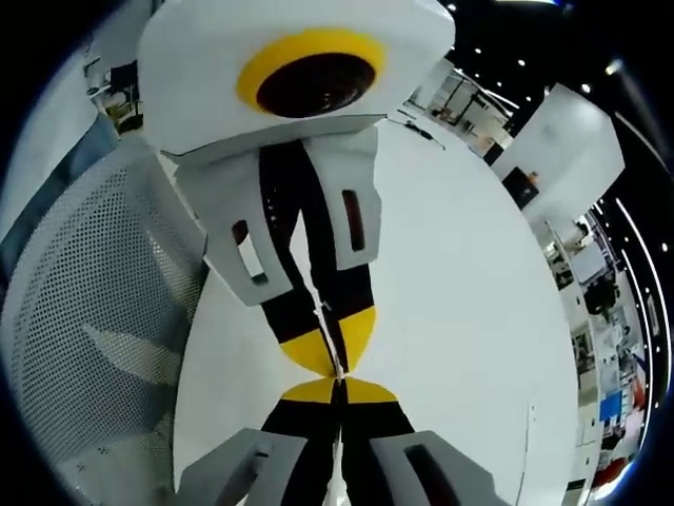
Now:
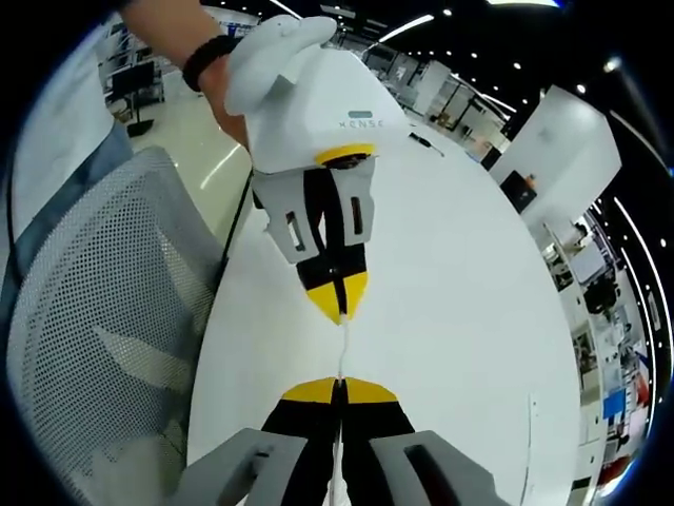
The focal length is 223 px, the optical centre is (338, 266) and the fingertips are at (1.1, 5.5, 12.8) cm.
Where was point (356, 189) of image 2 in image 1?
[354, 174]
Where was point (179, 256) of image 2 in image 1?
[165, 251]
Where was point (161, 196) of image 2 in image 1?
[144, 189]
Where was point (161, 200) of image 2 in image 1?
[144, 194]
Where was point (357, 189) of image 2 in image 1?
[355, 174]
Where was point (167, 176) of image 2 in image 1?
[150, 169]
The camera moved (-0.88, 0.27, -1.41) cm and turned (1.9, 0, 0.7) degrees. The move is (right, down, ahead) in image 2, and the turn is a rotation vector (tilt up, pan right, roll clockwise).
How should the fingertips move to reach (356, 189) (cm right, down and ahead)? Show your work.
In image 1: (354, 174)
Lens distortion: small
With the camera's turn undone = (354, 174) rotated by (-1.9, 0, -0.7) degrees = (353, 182)
Shift in y = 182 - 189 = -7 px, too small to triangulate
Estimated depth ≈ 14.7 cm
Right of the camera ≈ 1.2 cm
Down from the camera ≈ -5.4 cm
Offset = (right, down, depth) - fingertips = (1.2, -5.4, 14.7) - (1.1, 5.5, 12.8) = (0.1, -10.9, 1.9) cm
Would closing now pinch that exact spot? no
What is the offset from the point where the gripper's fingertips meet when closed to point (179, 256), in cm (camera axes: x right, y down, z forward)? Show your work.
In image 1: (165, 251)
Lens distortion: too large to triangulate
Estimated depth ≈ 18.2 cm
Right of the camera ≈ -16.0 cm
Down from the camera ≈ -1.0 cm
Offset = (right, down, depth) - fingertips = (-16.0, -1.0, 18.2) - (1.1, 5.5, 12.8) = (-17.1, -6.5, 5.4) cm
Would closing now pinch that exact spot? no
